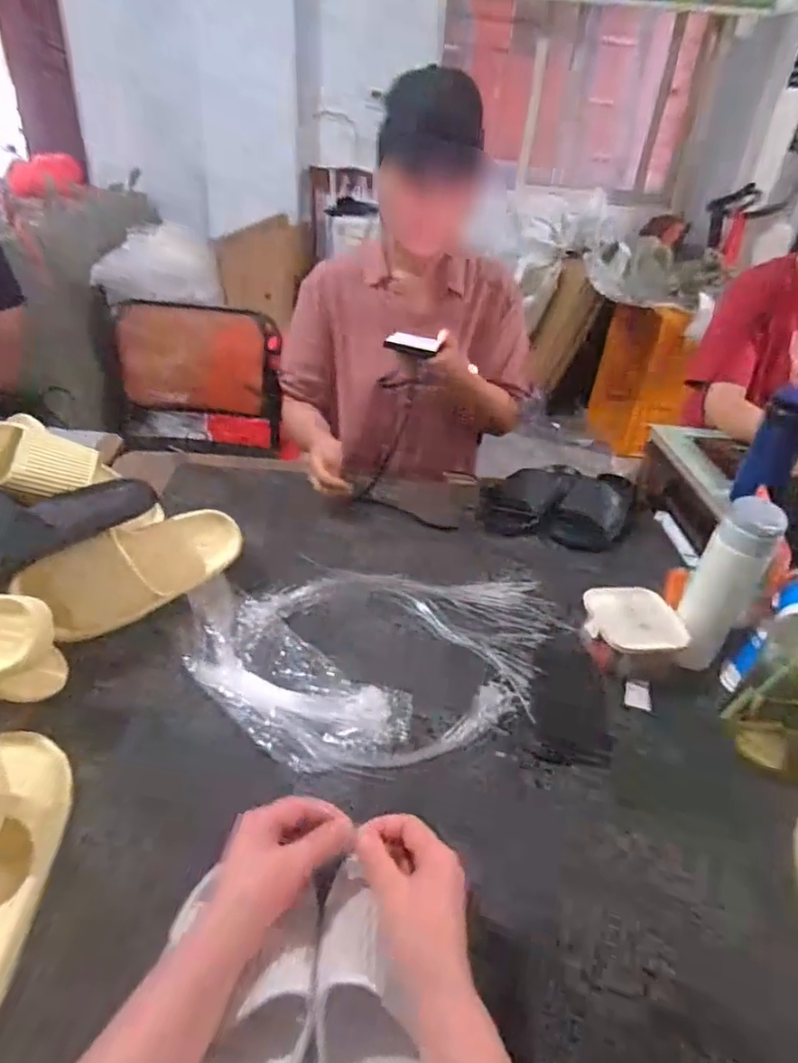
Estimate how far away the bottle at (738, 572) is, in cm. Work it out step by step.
Opposite edges: (769, 499), (684, 668)
True size ~ 22.5 cm
Size in pixels = sqrt((769 - 684)**2 + (668 - 499)**2) = 189 px
Focal length ~ 610 px
Depth = focal length * true size / size in pixels = 610 * 22.5 / 189 = 72.6 cm
